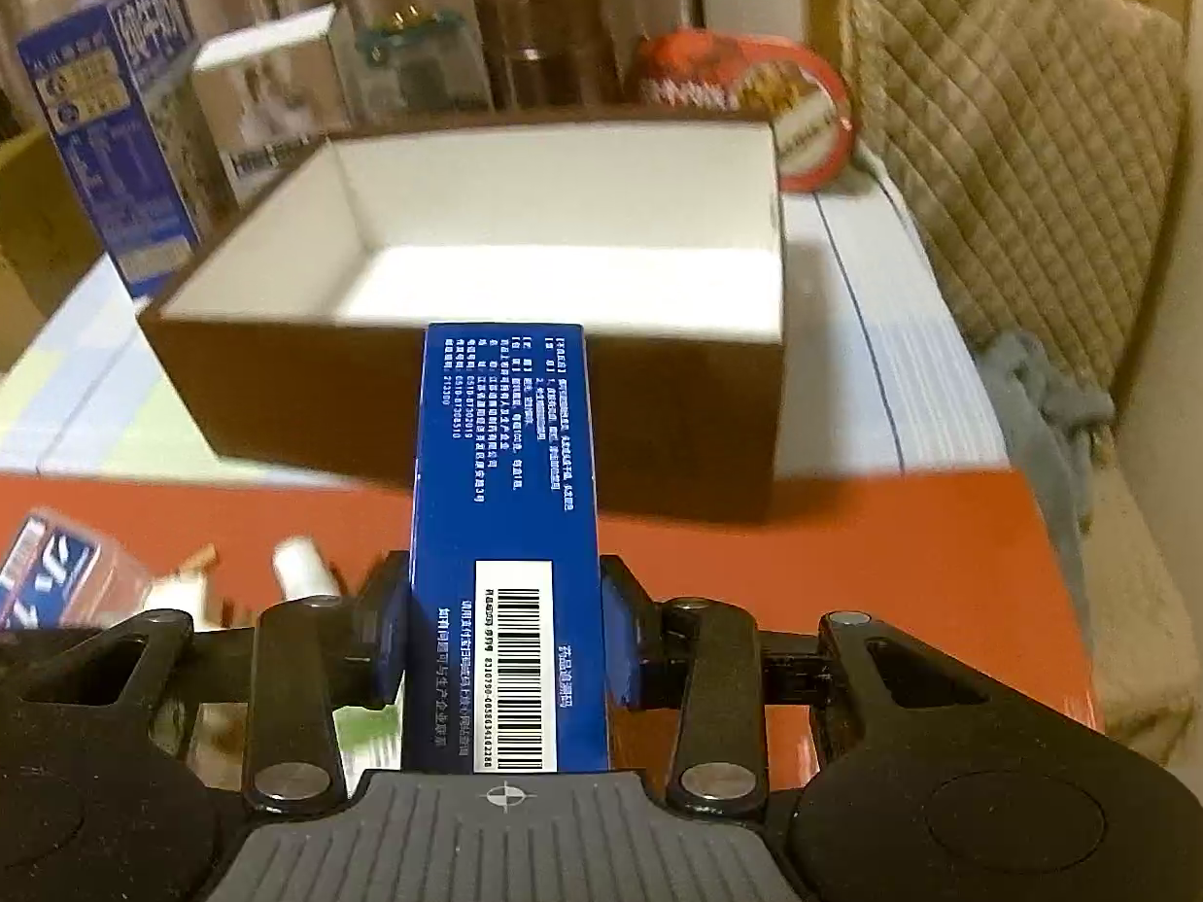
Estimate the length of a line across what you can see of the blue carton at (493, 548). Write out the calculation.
Physical size: about 3.3 cm
Endpoints: (411, 548), (597, 548)
Apparent size = 597 - 411 = 186 px
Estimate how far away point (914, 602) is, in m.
0.294
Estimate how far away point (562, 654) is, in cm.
11.7
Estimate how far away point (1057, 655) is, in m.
0.249
